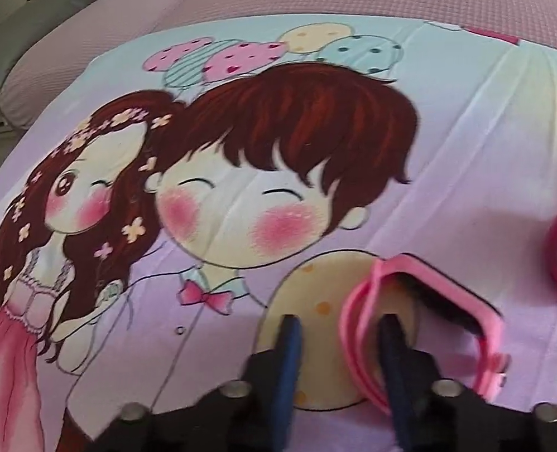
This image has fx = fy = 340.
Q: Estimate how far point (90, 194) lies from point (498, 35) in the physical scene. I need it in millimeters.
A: That's roughly 325 mm.
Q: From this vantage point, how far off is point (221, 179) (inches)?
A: 6.6 in, roughly.
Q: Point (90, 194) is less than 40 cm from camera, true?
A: yes
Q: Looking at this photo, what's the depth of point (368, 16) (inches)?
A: I'd say 10.2 in.
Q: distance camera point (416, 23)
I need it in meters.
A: Roughly 0.231 m.
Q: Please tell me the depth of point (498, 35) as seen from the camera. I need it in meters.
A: It's roughly 0.208 m from the lens.
